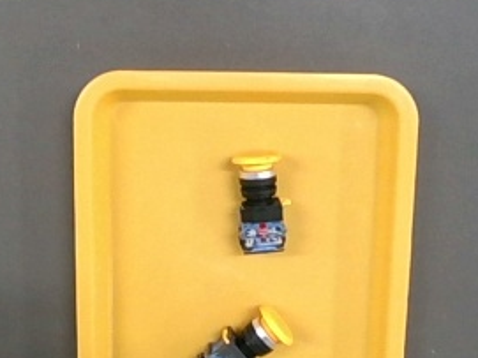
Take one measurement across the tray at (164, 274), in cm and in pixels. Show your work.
Real size: about 26.3 cm
Edges: (76, 272), (407, 276)
Size in the image = sqrt((407 - 76)^2 + (276 - 272)^2) = 331 px
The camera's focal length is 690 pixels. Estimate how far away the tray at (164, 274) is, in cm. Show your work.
Distance from the camera = focal length * real size / size in the image = 690 * 26.3 / 331 = 54.8 cm
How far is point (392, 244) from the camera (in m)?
0.538
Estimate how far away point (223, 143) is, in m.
0.552
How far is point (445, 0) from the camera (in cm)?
53.2
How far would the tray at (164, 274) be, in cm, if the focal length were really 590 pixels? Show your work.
Distance from the camera = focal length * real size / size in the image = 590 * 26.3 / 331 = 46.9 cm
